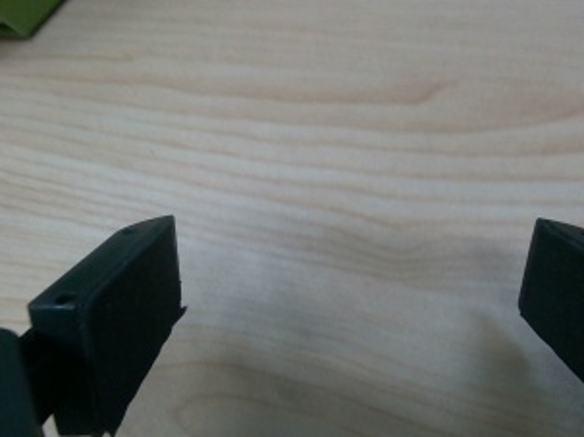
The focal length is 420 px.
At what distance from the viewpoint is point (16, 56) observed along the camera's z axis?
200 mm

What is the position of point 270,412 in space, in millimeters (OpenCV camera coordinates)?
(-5, 47, 101)

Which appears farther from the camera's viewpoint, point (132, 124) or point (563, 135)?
point (132, 124)

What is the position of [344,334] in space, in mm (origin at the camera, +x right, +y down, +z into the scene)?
(14, 30, 109)

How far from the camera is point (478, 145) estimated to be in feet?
0.449

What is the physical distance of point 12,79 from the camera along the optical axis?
190 millimetres

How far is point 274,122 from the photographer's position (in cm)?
15.5

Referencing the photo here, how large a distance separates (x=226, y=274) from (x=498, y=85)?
4.65 inches

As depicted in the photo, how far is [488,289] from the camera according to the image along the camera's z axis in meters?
0.110

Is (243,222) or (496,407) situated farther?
(243,222)

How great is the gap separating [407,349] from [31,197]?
5.33 inches

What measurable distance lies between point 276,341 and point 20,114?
148 millimetres

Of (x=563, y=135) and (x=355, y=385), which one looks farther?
(x=563, y=135)

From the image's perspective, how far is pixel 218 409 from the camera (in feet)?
0.339

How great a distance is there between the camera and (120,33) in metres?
0.200

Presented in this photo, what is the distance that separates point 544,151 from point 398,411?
3.73 inches

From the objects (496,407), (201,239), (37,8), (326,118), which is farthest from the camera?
(37,8)

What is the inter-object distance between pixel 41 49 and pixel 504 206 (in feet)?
0.696

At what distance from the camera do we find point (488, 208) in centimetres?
12.4

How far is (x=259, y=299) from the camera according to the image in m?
0.118

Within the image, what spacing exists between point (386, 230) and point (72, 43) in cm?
17.5

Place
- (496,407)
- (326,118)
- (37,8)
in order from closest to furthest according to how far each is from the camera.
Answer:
(496,407) → (326,118) → (37,8)

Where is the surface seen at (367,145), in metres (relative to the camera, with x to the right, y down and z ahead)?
(0.026, -0.025, 0.143)
